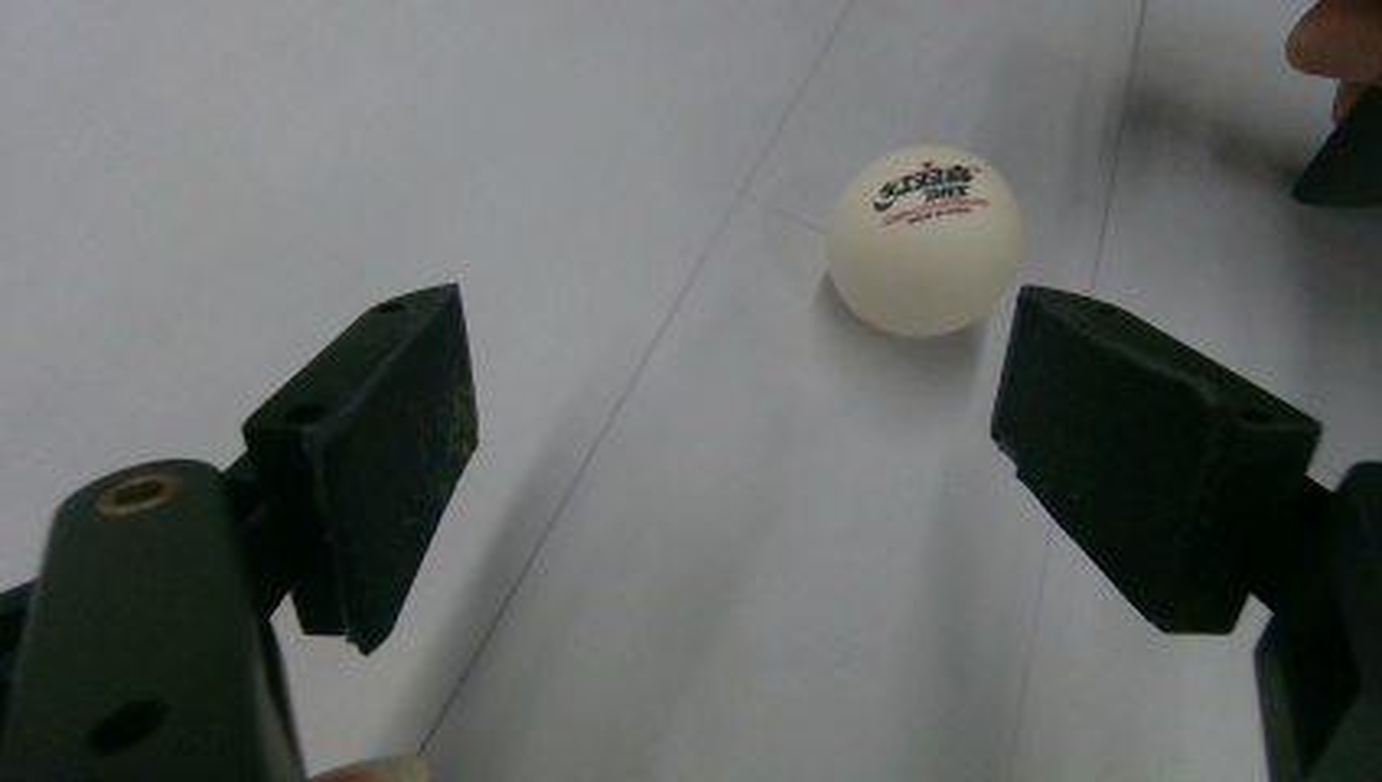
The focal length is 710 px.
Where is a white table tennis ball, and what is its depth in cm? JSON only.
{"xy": [927, 216], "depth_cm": 13.2}
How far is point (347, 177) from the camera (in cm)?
15.9
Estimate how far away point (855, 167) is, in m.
0.19
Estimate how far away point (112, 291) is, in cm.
13.5
